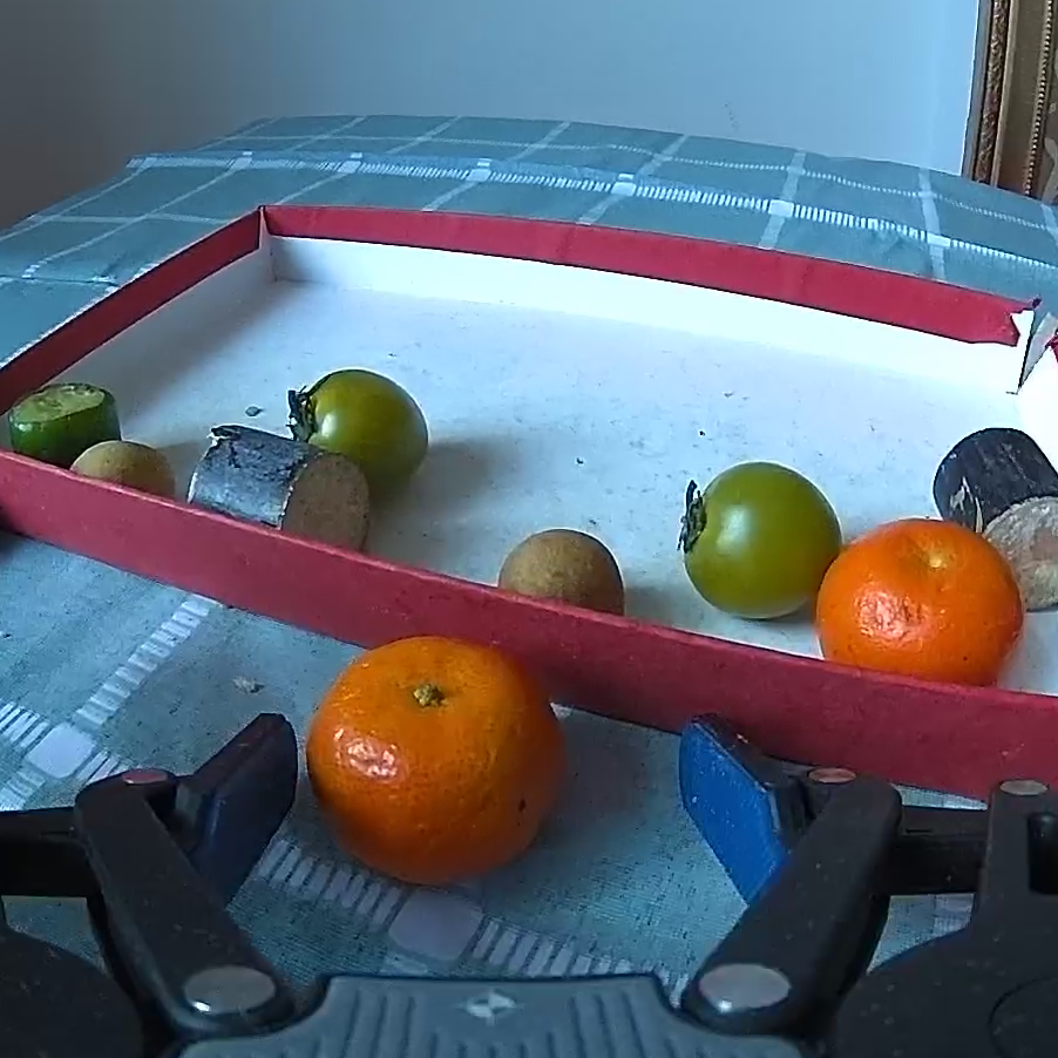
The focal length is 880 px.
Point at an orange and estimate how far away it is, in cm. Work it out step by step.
Location: (435, 743)
Edges: (317, 798), (555, 718)
Apparent size = √((555 - 317)² + (798 - 718)²) = 251 px
True size ≈ 4.1 cm
Distance from the camera = focal length × true size / apparent size = 880 × 4.1 / 251 = 14.4 cm
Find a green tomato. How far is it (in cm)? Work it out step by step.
Location: (761, 536)
Edges: (750, 618), (770, 464)
Apparent size = √((770 - 750)² + (618 - 464)²) = 155 px
True size ≈ 3.4 cm
Distance from the camera = focal length × true size / apparent size = 880 × 3.4 / 155 = 19.3 cm
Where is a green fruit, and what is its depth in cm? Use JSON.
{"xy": [58, 425], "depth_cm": 22.0}
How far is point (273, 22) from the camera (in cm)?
77.8
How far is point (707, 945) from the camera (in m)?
0.134
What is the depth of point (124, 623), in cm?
20.2
